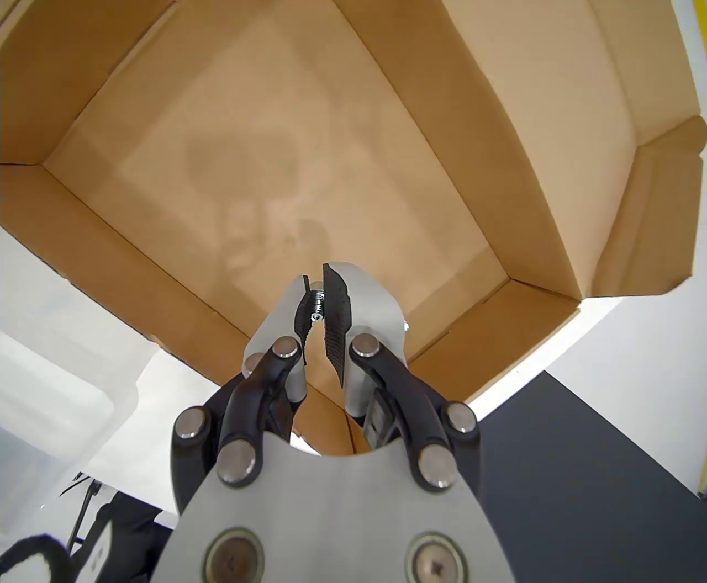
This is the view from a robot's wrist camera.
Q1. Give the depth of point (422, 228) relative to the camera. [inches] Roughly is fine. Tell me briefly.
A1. Along the camera's viewing axis, point (422, 228) is 8in out.

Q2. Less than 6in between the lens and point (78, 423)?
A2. No.

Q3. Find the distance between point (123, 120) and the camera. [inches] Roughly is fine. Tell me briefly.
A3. Point (123, 120) appears at a camera distance of 6in.

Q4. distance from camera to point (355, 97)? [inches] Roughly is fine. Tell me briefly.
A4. The distance between the lens and point (355, 97) is 7in.

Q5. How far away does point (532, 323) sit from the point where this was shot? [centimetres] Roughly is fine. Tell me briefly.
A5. From the viewpoint of this photo, point (532, 323) is 20cm away.

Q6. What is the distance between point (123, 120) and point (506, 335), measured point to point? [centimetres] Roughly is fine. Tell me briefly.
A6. The straight-line distance between point (123, 120) and point (506, 335) is 30cm.

